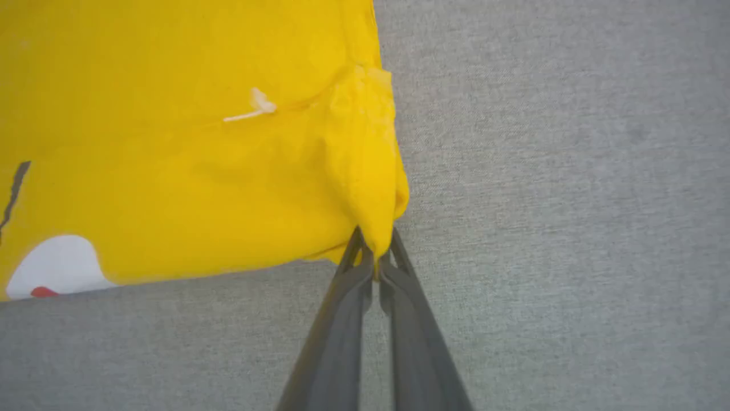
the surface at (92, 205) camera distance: 5.5 in
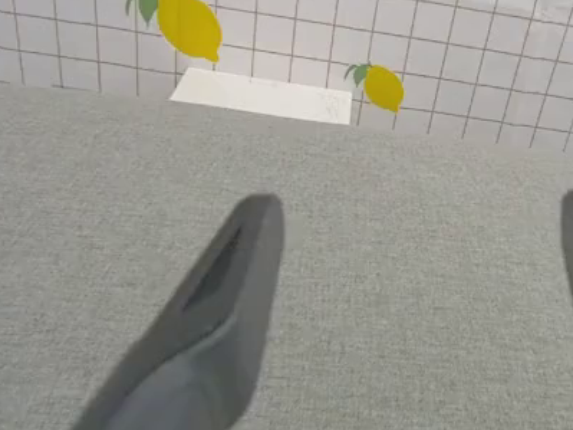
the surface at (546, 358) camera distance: 10.6 in
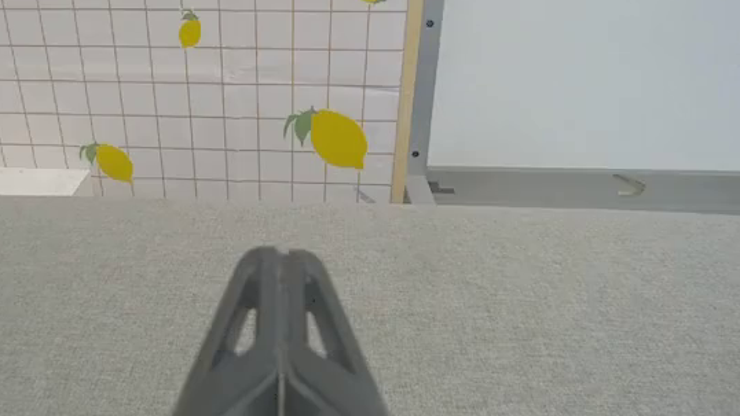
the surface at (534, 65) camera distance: 44.2 in
